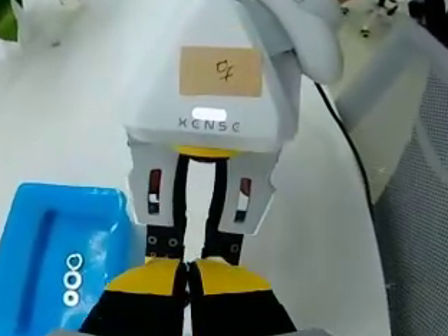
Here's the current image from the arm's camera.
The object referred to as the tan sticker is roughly 0.025 metres long.
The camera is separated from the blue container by 0.298 metres.
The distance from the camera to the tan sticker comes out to 0.092 metres.
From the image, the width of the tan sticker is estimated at 0.015 metres.
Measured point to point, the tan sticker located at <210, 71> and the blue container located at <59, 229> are 0.283 metres apart.
